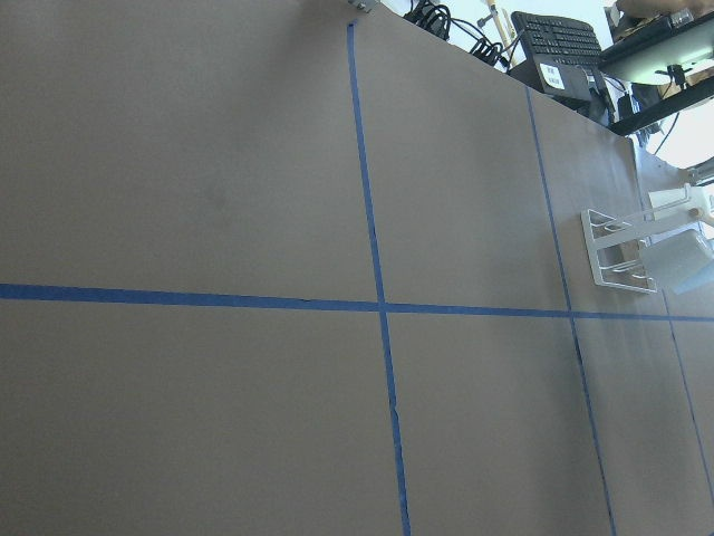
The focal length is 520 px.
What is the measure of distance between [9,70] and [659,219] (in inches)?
33.16

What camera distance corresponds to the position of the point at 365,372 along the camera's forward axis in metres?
0.505

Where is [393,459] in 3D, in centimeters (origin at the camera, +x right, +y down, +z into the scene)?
(3.4, 18.1, 49.9)

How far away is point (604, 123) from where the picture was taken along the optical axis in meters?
1.251

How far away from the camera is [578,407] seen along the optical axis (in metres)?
0.741

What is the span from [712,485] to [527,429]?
2.001 feet

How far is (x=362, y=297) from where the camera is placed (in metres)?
0.527

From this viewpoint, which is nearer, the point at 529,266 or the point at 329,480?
the point at 329,480

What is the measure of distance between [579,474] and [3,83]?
2.498 feet

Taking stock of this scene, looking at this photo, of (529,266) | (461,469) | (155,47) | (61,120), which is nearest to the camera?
(61,120)

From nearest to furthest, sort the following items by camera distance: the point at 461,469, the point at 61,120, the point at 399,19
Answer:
the point at 61,120 → the point at 461,469 → the point at 399,19

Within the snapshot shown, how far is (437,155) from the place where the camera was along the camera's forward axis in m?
0.673

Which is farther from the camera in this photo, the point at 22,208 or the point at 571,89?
the point at 571,89

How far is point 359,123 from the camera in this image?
0.591 metres

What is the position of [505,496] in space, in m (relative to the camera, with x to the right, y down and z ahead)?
(0.169, 0.257, 0.591)

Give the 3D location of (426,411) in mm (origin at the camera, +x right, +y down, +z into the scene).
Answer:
(72, 147, 544)

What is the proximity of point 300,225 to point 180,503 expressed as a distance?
0.257 m

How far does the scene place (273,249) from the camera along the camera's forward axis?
0.472m

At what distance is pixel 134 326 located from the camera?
0.377m

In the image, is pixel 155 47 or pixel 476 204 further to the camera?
pixel 476 204

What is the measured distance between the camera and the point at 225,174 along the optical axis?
46.0 cm

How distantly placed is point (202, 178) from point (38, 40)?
152 mm

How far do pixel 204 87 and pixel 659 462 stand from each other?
89.9 centimetres
